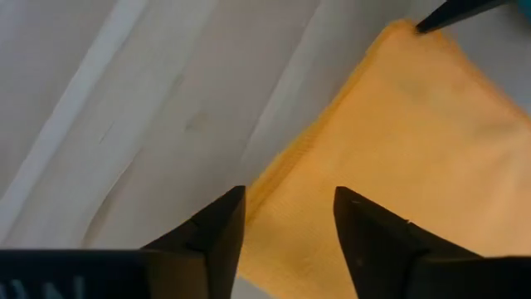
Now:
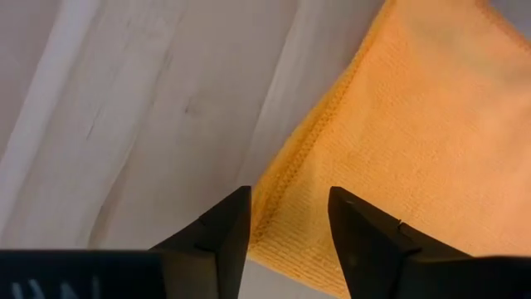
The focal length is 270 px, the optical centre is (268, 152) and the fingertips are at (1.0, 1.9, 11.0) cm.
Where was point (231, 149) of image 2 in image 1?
[222, 164]
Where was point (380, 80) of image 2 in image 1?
[360, 118]
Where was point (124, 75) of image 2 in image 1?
[138, 93]
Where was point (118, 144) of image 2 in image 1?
[124, 151]
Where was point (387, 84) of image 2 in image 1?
[366, 122]
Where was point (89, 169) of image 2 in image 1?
[95, 171]
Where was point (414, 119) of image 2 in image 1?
[390, 152]
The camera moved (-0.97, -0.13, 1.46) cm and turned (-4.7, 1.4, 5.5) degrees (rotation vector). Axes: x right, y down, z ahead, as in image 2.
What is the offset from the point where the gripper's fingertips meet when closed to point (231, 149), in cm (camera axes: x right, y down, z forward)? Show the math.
Same point in image 1: (222, 164)
Lens distortion: small
With the camera's turn undone = (222, 164) rotated by (4.7, -1.4, -5.5) degrees = (216, 147)
Shift in x = 216 - 231 = -15 px
Pixels from centre = 216 - 268 = -52 px
Depth = (focal length * move right - pixels from centre * move ahead) / shift = (270 * (-0.97) - (-52) * 1.46) / (-15) = (-261.9 - (-75.92)) / (-15) = -185.98 / (-15) = 12.4 cm
Right of the camera = (x - centre x) * depth / focal length = (231 - 268) * 12.4 / 270 = -1.7 cm
Down from the camera = (y - centre y) * depth / focal length = (149 - 152) * 12.4 / 270 = -0.1 cm
From the fingertips = (right, down, depth) - fingertips = (-1.7, -0.1, 12.4) - (1.0, 1.9, 11.0) = (-2.7, -2.0, 1.4) cm
Would closing now pinch that exact spot? no
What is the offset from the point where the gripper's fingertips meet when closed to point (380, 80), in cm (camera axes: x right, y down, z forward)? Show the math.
Same point in image 1: (360, 118)
Lens distortion: small
With the camera's turn undone = (360, 118) rotated by (4.7, -1.4, -5.5) degrees = (349, 87)
Shift in x = 349 - 380 = -31 px
Pixels from centre = 349 - 268 = 81 px
Depth = (focal length * move right - pixels from centre * move ahead) / shift = (270 * (-0.97) - 81 * 1.46) / (-31) = (-261.9 - 118.26) / (-31) = -380.16 / (-31) = 12.3 cm
Right of the camera = (x - centre x) * depth / focal length = (380 - 268) * 12.3 / 270 = 5.1 cm
Down from the camera = (y - centre y) * depth / focal length = (80 - 152) * 12.3 / 270 = -3.3 cm
From the fingertips = (right, down, depth) - fingertips = (5.1, -3.3, 12.3) - (1.0, 1.9, 11.0) = (4.1, -5.2, 1.3) cm
Would closing now pinch that exact spot? no
